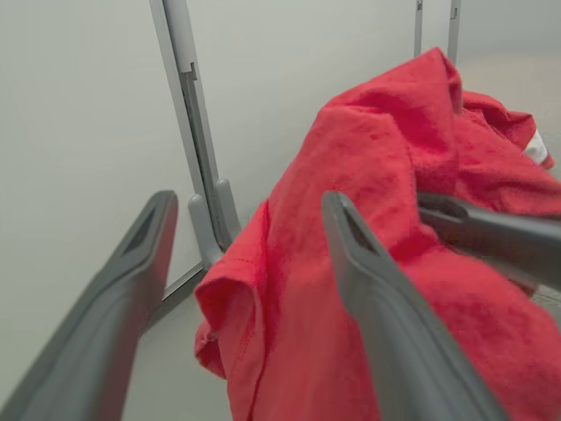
Given the spot at pixel column 82, row 80 and the fabric at column 446, row 142, return the one farther from the camera.
spot at pixel column 82, row 80
How far into the scene is the spot at pixel column 405, row 381, counting from the camera in meters? Roughly is fine.
0.06
The spot at pixel column 282, row 355 vs the spot at pixel column 538, row 90: is the first one farther from the camera? (Y/N)
N
Say the depth of the spot at pixel column 505, row 150. Give it in meters. Roughly is fine.
0.13
